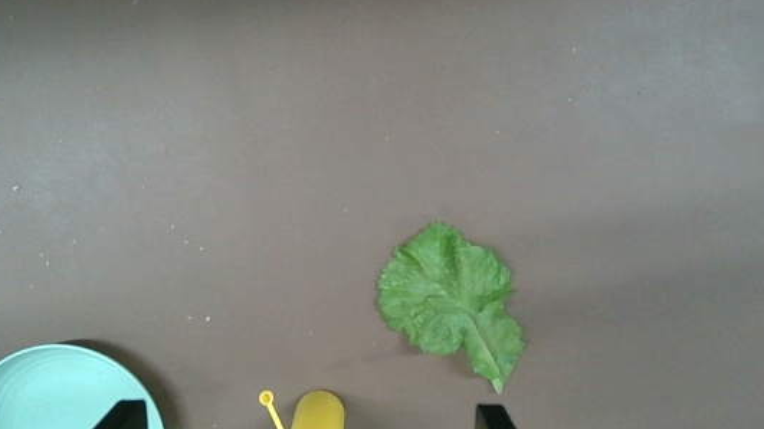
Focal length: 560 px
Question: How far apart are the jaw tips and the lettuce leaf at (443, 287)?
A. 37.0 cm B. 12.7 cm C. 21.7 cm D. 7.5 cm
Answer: A

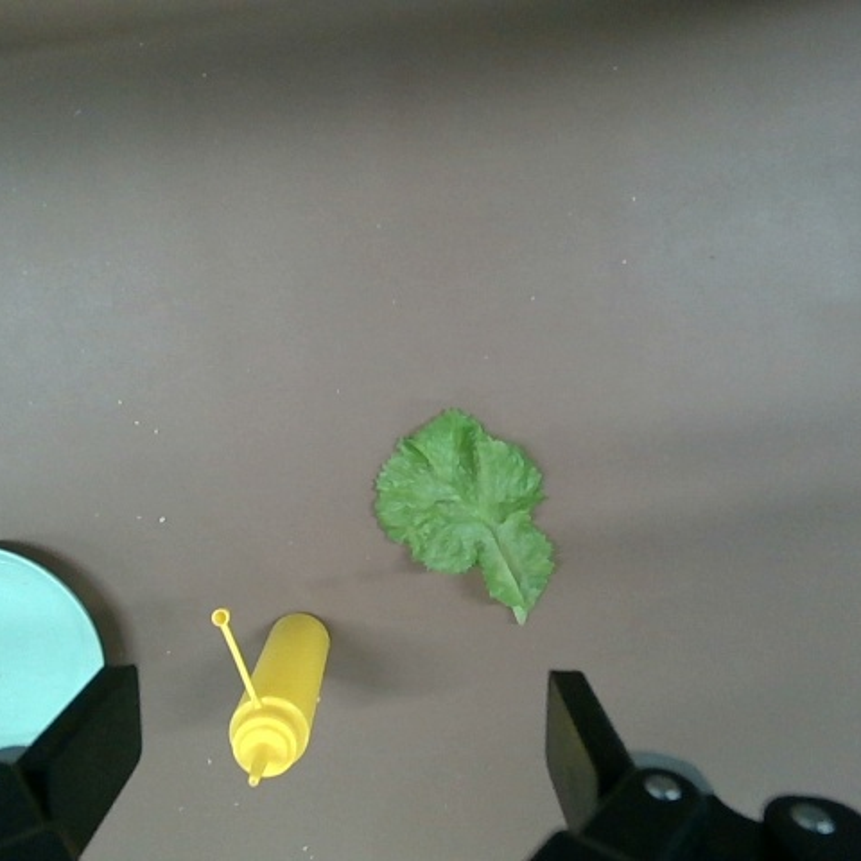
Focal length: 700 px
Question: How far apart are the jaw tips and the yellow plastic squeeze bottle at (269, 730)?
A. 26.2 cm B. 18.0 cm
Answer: A

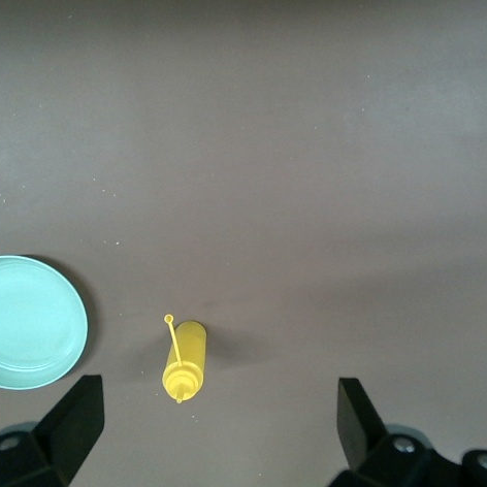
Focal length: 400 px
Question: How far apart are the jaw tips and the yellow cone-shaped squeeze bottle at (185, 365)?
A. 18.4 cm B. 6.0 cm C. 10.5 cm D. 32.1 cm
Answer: D

